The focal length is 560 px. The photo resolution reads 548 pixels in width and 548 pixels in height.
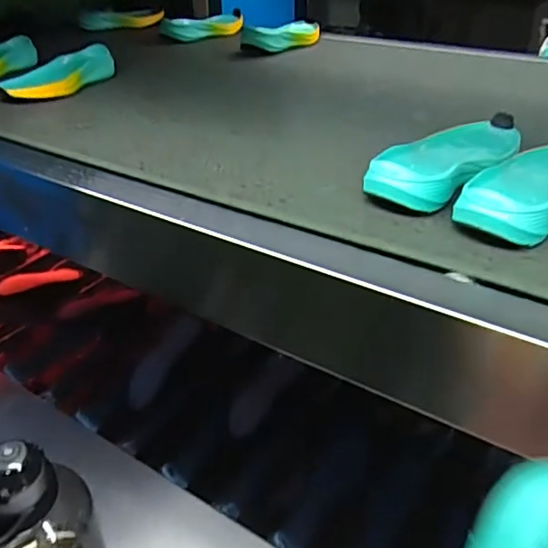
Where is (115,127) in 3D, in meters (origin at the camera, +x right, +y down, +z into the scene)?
(-0.196, -0.181, 0.694)

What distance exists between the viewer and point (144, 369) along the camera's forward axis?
0.93 meters

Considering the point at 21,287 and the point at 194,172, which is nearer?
the point at 194,172

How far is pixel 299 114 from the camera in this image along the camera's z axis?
737mm

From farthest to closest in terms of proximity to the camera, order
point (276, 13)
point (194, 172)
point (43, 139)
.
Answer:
point (276, 13), point (43, 139), point (194, 172)

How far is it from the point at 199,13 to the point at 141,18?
0.14m

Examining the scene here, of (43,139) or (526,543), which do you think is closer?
(526,543)

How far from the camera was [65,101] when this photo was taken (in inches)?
31.53

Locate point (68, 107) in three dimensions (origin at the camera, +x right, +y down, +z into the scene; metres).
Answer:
(-0.283, -0.229, 0.773)

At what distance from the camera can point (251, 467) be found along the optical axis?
0.84 meters

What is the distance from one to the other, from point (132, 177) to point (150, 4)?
3.055ft

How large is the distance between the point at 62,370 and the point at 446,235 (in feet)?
3.15

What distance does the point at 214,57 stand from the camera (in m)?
1.02

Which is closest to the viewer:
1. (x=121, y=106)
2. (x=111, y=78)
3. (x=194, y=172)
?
(x=194, y=172)

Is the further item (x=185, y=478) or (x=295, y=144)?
(x=185, y=478)

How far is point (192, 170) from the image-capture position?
0.57m

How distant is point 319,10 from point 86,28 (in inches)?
40.02

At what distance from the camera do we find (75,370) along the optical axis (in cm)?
118.7

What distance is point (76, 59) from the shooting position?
871mm

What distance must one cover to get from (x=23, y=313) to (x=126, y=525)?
53.2cm

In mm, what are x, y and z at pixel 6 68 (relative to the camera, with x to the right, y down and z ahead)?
(-436, -336, 915)

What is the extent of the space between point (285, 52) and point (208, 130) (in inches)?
17.64

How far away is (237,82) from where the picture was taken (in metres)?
0.88
